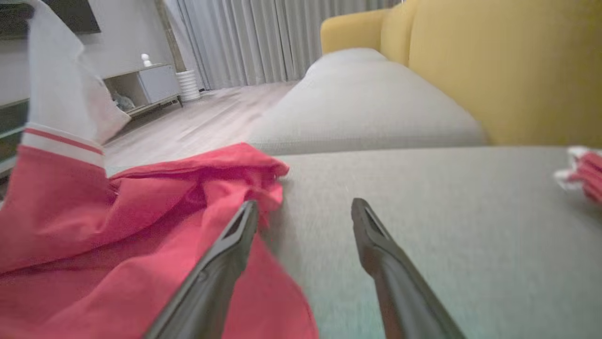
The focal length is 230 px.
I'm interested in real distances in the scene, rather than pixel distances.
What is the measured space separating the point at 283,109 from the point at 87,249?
0.562 meters

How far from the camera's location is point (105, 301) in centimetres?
13.2

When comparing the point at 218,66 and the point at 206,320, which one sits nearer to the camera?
the point at 206,320

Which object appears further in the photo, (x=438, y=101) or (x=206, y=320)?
(x=438, y=101)

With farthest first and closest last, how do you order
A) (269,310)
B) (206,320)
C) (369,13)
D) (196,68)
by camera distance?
(196,68) > (369,13) > (269,310) > (206,320)

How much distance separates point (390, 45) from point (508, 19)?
1.452 metres

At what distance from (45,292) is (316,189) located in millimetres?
237

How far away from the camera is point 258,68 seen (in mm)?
3429

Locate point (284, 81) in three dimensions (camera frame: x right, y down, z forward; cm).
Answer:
(-25.2, -157.0, 340.5)

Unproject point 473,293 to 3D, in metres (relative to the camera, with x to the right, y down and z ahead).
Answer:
(0.105, 0.064, 0.138)

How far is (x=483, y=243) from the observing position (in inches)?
6.58

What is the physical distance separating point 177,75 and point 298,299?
342.5 centimetres

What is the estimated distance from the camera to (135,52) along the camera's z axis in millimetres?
2524

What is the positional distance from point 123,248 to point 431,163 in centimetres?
33.2

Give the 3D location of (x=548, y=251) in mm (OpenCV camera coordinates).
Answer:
(174, 44, 154)

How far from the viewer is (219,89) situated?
3.611m

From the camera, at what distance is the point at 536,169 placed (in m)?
0.244

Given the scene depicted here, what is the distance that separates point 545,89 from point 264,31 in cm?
355.6

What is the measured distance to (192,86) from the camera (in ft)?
9.888

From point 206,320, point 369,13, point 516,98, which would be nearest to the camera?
point 206,320

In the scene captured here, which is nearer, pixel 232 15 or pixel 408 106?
pixel 408 106

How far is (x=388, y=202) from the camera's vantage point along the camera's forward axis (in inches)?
8.57

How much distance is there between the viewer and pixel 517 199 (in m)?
0.203
